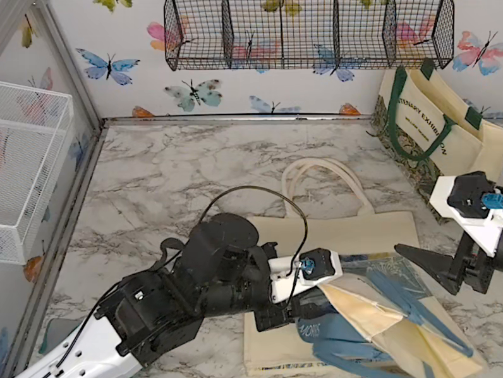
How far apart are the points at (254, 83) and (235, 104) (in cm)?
9.7
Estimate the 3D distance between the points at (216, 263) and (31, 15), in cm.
79.0
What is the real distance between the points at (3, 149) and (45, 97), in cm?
22.6
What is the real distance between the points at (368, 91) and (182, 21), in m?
0.475
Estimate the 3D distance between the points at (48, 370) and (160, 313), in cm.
10.8
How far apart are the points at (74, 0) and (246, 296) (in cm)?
79.1
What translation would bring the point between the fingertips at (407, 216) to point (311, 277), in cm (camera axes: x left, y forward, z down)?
11.1, -1.4, 6.7
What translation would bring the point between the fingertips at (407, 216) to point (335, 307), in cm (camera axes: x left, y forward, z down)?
8.1, 3.3, 11.5
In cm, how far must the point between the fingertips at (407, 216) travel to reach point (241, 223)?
19.2
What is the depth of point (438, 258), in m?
0.483
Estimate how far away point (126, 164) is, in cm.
116.1
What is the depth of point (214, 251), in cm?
48.3
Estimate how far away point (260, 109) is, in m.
1.269
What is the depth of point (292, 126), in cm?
123.8
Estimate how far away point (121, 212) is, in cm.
106.5
